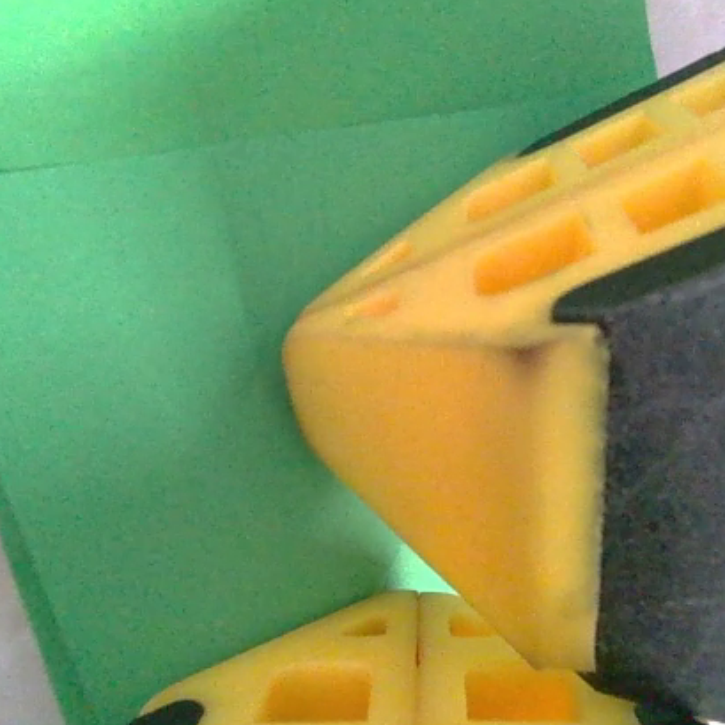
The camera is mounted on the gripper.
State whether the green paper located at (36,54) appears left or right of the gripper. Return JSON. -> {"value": "left"}
